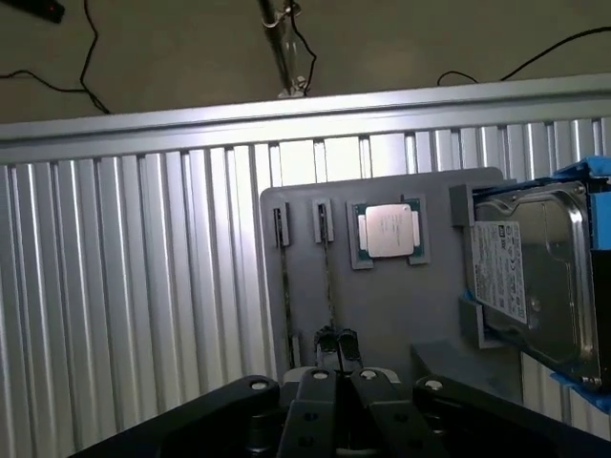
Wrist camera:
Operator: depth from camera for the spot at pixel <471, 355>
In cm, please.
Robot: The camera is 32 centimetres from the spot at pixel <471, 355>.
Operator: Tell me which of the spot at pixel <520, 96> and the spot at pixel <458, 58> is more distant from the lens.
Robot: The spot at pixel <458, 58> is deeper.
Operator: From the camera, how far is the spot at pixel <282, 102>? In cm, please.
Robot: About 33 centimetres.
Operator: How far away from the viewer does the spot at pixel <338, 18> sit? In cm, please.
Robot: Roughly 117 centimetres from the viewpoint.
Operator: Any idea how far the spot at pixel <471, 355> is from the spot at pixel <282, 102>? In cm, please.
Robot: Best guess: 27 centimetres.
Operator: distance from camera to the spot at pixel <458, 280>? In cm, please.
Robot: The spot at pixel <458, 280> sits about 32 centimetres away.
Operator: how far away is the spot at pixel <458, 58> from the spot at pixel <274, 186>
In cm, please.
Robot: Roughly 109 centimetres in a straight line.
